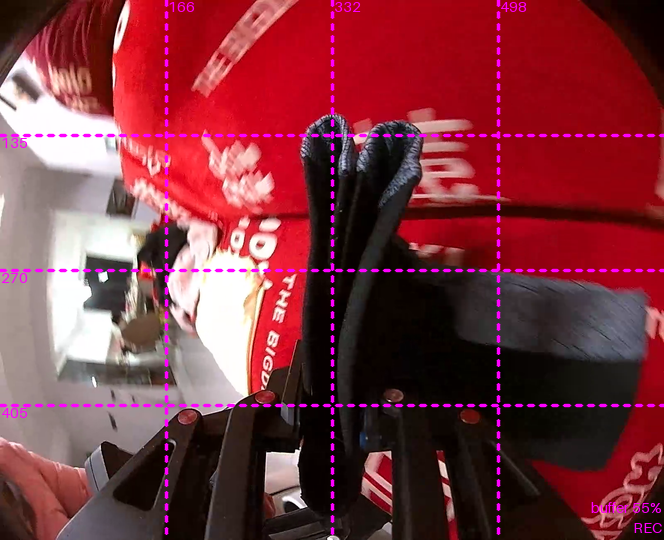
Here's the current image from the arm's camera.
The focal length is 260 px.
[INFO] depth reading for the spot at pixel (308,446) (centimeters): 9.9
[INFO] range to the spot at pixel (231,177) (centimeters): 50.7
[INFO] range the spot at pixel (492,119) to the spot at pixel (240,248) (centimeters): 65.9
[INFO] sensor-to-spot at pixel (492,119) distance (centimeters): 15.5
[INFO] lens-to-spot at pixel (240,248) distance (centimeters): 68.6
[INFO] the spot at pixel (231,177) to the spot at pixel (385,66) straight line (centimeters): 43.7
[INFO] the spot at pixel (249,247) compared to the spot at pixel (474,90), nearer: spot at pixel (474,90)
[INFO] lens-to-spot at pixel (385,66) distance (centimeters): 15.9
